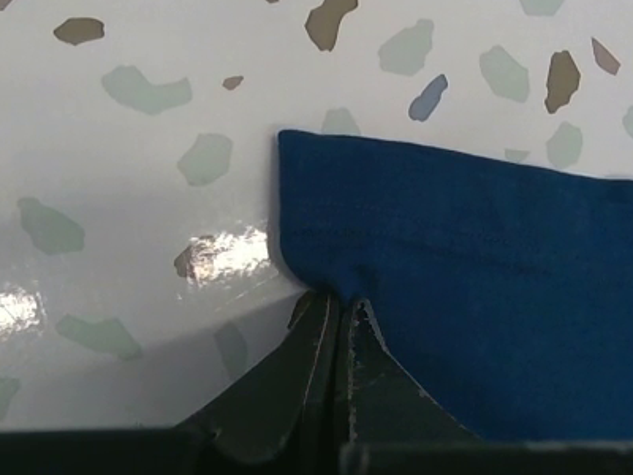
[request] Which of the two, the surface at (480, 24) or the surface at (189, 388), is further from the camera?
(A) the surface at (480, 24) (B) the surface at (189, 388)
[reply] A
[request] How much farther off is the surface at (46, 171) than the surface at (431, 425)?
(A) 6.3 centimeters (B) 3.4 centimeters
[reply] A
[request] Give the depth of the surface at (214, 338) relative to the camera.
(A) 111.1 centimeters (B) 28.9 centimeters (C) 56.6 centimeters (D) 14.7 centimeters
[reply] D
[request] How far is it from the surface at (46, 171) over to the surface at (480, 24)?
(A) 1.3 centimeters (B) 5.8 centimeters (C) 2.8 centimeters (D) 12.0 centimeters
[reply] D
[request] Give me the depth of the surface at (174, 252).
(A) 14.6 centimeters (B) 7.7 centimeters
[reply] A
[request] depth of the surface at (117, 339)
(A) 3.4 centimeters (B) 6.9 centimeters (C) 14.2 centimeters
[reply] C
